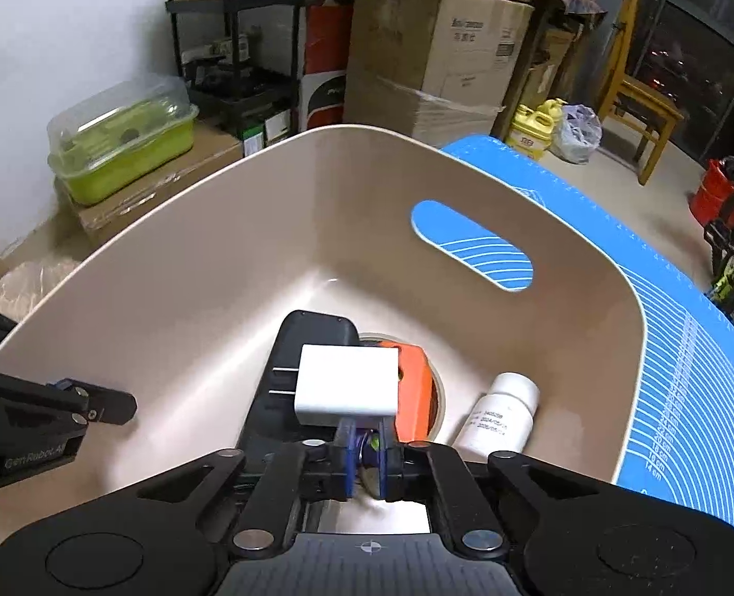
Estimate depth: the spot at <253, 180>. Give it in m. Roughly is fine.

Looks like 0.19 m.

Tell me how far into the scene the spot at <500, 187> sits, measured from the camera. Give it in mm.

About 194 mm from the camera.

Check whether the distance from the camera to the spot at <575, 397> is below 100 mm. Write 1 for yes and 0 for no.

0

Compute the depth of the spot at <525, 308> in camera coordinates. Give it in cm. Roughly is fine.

About 22 cm from the camera.

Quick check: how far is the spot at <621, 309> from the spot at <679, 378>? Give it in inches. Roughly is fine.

My estimate is 9 in.

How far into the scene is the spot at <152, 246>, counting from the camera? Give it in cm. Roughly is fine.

Estimated at 16 cm.

